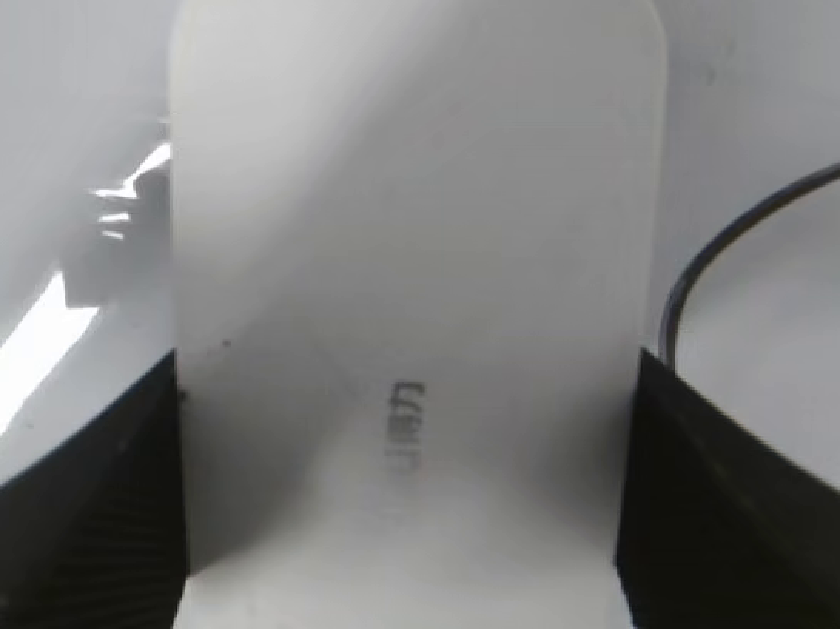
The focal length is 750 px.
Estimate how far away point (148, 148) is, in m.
0.131
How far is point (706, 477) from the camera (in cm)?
8.1
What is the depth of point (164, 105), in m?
0.129
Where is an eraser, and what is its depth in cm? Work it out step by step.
Location: (420, 228)
Endpoints: (176, 279), (648, 279)
Span in the image = 648 - 176 = 472 px
Real span ≈ 6.3 cm
Depth = focal length × real span / span in the image = 750 × 6.3 / 472 = 10.0 cm
